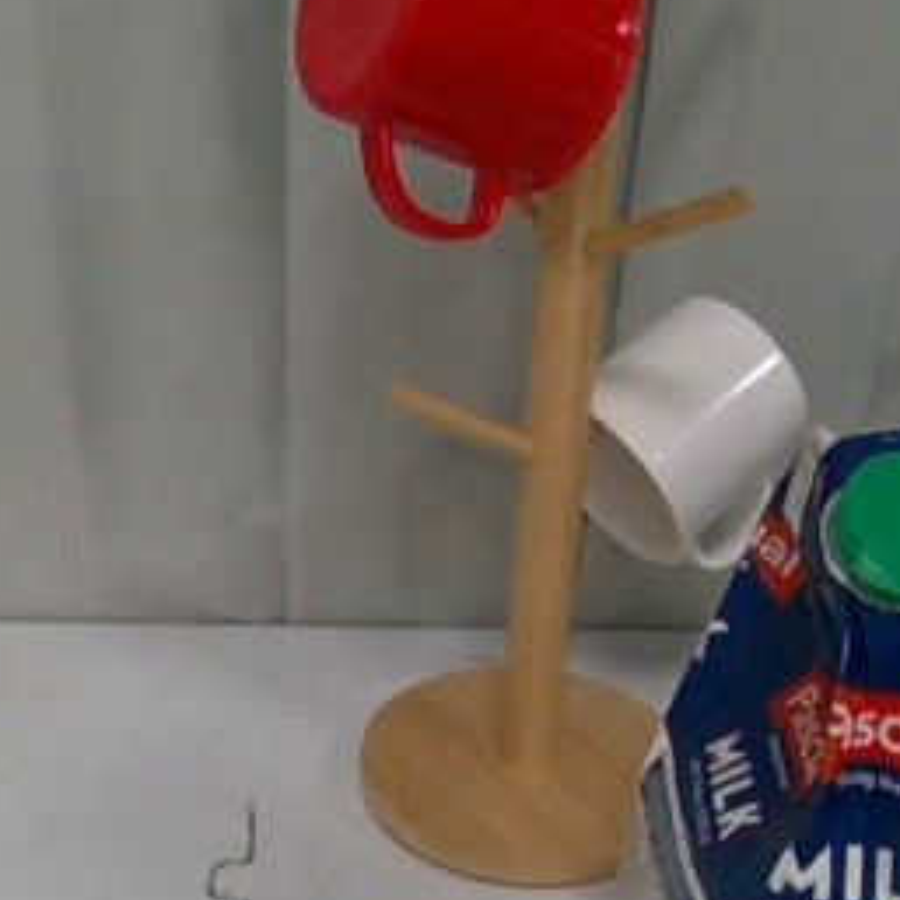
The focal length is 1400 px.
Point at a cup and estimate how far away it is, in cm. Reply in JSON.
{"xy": [702, 404], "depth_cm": 45.6}
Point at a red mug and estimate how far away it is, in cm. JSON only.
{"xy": [471, 22], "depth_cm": 33.9}
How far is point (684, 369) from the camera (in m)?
0.46
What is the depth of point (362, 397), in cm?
53.7
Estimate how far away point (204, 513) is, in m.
0.58
